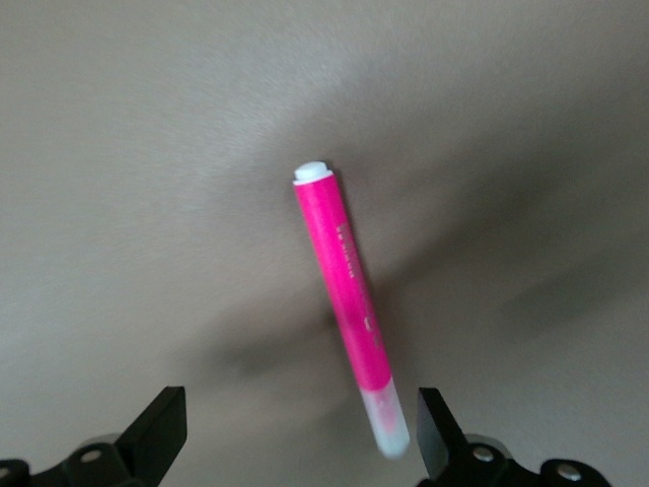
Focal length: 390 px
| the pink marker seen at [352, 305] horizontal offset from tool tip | Right by 2.0 centimetres |
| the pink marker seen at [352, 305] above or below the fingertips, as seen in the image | Above |
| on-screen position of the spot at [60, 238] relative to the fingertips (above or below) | Above |
